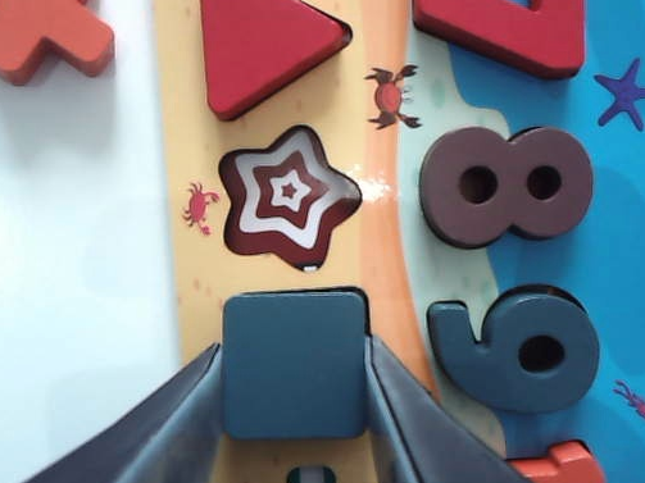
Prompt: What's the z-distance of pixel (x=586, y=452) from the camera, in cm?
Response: About 13.7 centimeters from the camera.

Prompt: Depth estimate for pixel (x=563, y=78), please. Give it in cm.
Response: Maybe 14.1 centimeters.

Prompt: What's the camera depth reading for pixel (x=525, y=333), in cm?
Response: 13.4 centimeters, roughly.

